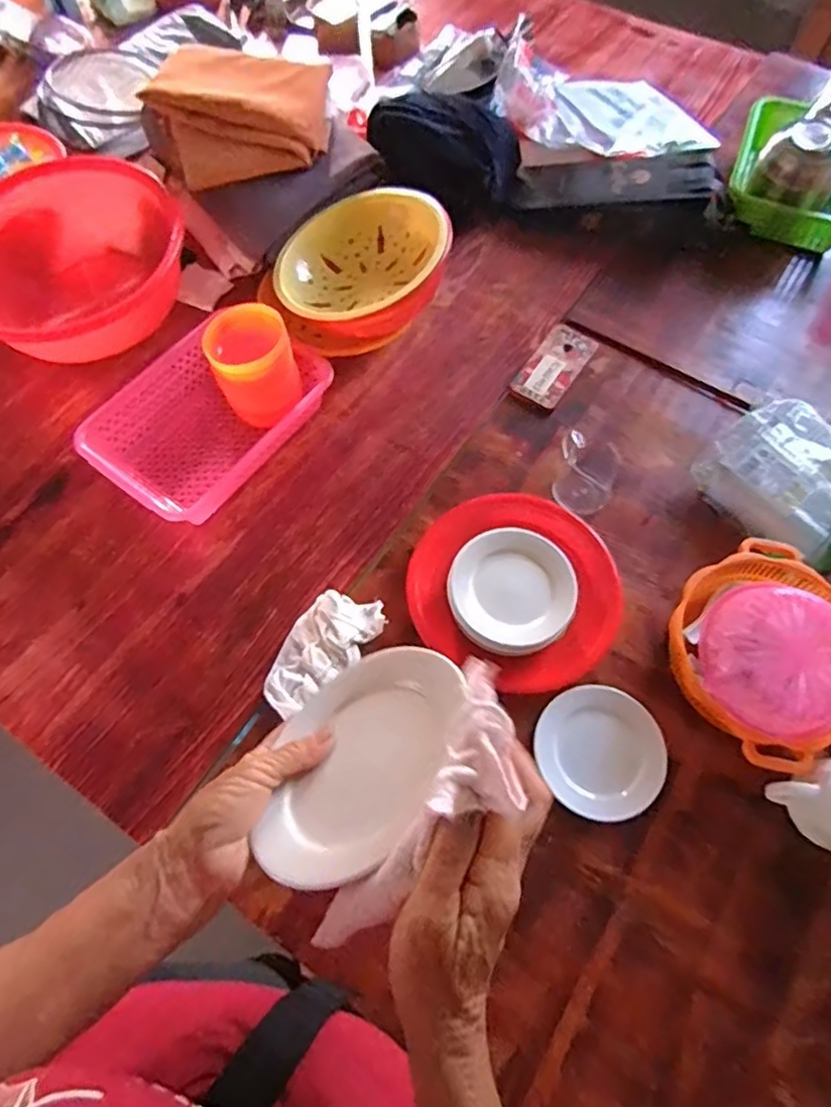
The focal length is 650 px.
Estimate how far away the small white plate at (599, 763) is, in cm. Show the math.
Edge pixels: (599, 684), (599, 823)
Real size ≈ 15.3 cm
Size in pixels = 823 - 684 = 139 px
Depth = focal length * real size / size in pixels = 650 * 15.3 / 139 = 71.5 cm
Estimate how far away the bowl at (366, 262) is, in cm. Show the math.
Edge pixels: (293, 337), (433, 197)
Real size ≈ 29.5 cm
Size in pixels = sqrt((433 - 293)^2 + (337 - 197)^2) = 198 px
Depth = focal length * real size / size in pixels = 650 * 29.5 / 198 = 96.8 cm
